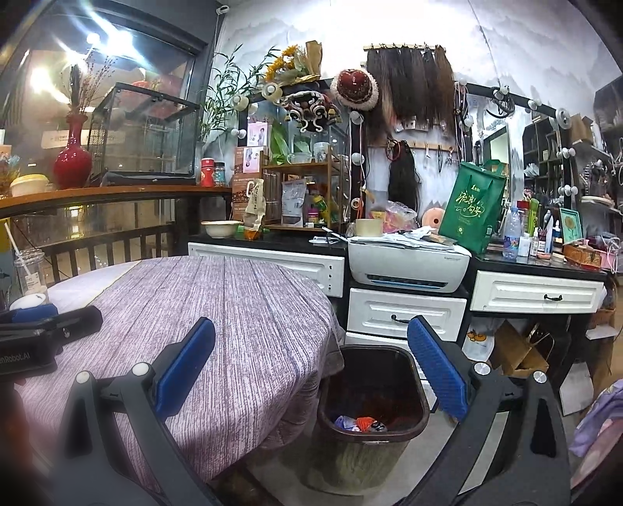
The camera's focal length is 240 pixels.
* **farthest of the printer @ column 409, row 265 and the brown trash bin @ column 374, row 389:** the printer
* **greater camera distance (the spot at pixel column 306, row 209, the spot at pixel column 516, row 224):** the spot at pixel column 306, row 209
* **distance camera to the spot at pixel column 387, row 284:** 776 mm
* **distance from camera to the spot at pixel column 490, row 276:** 649 mm
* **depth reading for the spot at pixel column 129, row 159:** 893 mm
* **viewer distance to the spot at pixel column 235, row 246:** 989 mm
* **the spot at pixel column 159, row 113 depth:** 1038 mm
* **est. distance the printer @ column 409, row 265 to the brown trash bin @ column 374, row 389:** 393 mm
